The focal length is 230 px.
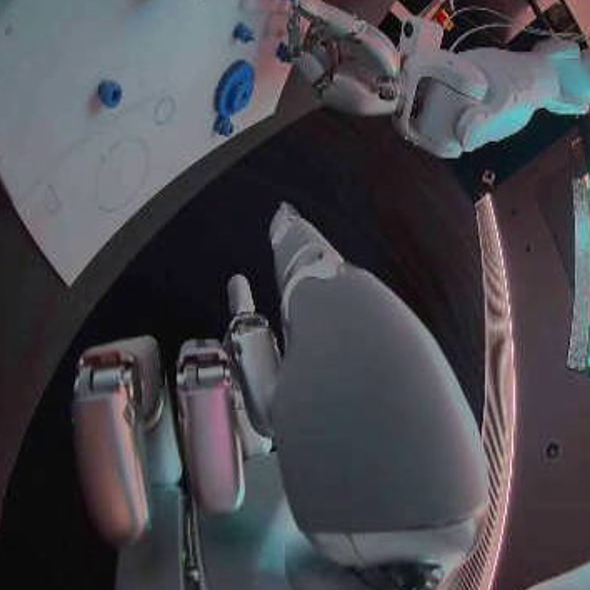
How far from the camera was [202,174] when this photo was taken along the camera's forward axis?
338 mm

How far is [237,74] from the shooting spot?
0.690 feet

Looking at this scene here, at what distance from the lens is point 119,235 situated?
0.224 meters

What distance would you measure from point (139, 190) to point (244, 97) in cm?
15.5

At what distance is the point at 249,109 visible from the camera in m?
0.305

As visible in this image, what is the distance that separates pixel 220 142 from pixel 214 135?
25 millimetres

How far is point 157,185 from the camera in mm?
232

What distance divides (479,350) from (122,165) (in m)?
1.789

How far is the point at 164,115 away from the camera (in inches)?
6.84

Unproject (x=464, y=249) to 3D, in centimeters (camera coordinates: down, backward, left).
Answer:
(-31.8, -146.4, -133.5)

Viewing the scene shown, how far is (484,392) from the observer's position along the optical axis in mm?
1112

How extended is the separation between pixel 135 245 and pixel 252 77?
0.234 metres

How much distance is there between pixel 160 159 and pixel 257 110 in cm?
19.4

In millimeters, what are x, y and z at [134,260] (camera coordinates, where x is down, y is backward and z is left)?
(-43, -274, 229)

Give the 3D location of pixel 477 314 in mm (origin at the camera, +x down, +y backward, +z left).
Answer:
(88, -1300, -1326)

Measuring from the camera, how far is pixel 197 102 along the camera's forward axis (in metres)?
0.203

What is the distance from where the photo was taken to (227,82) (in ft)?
0.684
